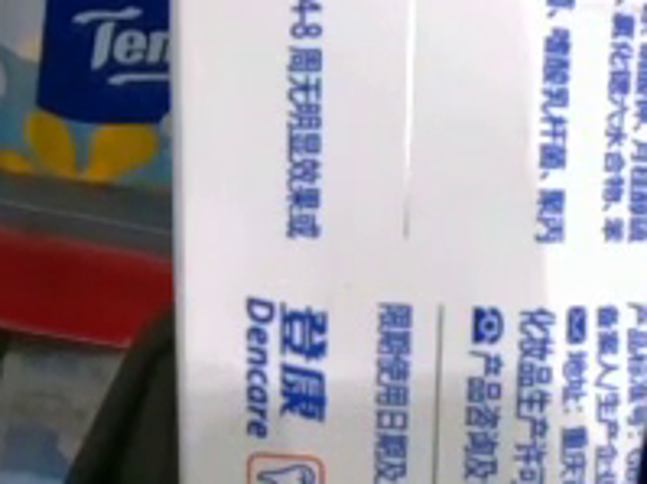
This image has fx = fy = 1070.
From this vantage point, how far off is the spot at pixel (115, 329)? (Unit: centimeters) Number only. 41.2
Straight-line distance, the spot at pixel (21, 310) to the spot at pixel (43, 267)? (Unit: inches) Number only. 0.9
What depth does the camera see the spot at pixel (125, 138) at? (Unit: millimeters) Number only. 394
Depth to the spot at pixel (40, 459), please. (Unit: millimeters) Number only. 731
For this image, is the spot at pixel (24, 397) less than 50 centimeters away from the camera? No.
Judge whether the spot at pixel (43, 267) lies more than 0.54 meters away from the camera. No.
